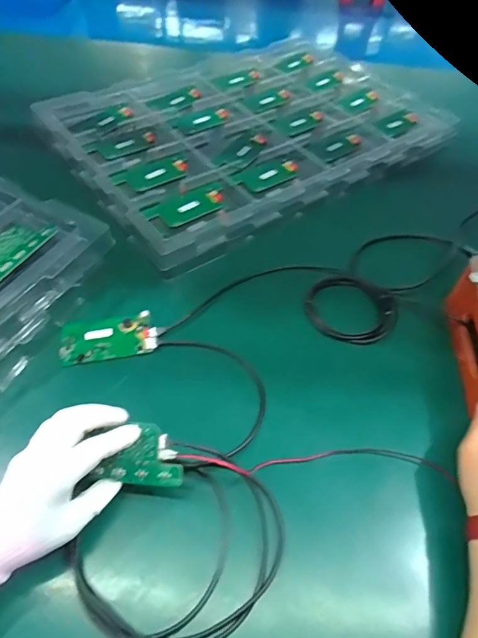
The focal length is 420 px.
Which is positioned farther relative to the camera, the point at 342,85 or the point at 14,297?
the point at 342,85

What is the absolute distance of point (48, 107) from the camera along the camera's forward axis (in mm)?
750

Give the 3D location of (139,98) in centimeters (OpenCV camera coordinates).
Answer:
(-19.2, -42.5, 82.0)

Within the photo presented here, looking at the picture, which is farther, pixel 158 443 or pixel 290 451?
pixel 290 451

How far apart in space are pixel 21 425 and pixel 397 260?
0.542 meters

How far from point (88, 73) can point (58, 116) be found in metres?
0.775

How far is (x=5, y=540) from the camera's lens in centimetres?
33.1

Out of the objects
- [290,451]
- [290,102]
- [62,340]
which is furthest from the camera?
[290,102]

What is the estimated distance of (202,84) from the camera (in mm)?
882

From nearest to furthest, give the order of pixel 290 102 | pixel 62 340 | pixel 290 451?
pixel 290 451 < pixel 62 340 < pixel 290 102

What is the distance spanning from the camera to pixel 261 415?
47.3 centimetres

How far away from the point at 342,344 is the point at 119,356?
276 mm

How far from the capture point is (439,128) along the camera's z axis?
30.58 inches

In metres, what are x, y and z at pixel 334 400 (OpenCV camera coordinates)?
(0.110, 0.094, 0.489)

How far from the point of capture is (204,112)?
81.5cm

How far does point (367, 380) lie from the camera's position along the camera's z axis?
19.83 inches

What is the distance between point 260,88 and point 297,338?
1.931 ft

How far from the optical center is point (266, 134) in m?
0.761

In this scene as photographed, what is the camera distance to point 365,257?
63.7 cm

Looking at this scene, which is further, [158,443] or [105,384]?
[105,384]

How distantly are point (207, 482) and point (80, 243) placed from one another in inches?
12.87

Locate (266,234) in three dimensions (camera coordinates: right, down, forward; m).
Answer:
(0.049, -0.151, 0.760)

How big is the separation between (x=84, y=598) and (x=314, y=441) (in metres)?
0.257
